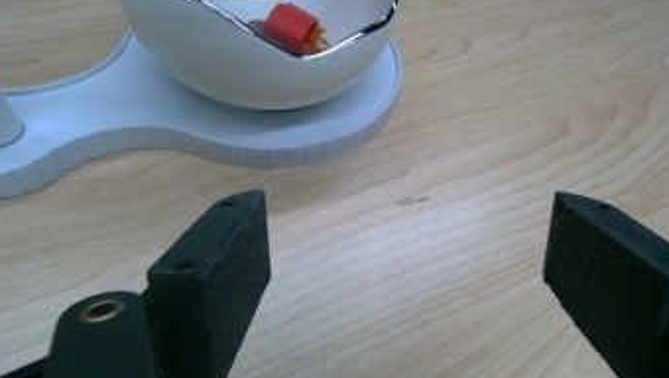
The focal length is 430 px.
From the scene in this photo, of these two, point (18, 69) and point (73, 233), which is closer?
point (73, 233)

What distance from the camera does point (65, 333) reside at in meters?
0.06

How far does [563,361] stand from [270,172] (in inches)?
6.66

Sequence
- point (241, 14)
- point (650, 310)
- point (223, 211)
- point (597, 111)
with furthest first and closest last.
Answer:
1. point (597, 111)
2. point (241, 14)
3. point (223, 211)
4. point (650, 310)

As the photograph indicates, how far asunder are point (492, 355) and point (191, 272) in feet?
0.52

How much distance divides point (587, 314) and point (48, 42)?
1.044 feet

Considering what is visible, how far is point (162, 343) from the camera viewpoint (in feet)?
0.23

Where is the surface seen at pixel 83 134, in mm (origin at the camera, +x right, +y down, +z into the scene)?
(-121, -26, 215)

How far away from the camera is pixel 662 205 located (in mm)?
248

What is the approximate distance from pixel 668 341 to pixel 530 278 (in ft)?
0.50

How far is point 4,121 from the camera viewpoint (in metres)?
0.20

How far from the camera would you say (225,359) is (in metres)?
0.08

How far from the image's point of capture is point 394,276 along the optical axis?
0.659 feet

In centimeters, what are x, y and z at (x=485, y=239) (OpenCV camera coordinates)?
(7.9, 2.6, 21.9)

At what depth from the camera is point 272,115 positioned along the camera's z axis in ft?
0.78

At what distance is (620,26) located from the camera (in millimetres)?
378

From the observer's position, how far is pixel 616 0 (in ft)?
1.34

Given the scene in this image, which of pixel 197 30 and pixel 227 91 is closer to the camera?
pixel 197 30

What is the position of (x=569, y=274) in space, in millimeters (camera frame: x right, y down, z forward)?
(50, 18, 88)

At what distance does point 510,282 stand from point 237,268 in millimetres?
165

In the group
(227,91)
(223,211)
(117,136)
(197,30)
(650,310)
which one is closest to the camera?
(650,310)

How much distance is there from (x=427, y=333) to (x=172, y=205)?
135 mm

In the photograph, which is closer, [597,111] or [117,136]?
[117,136]
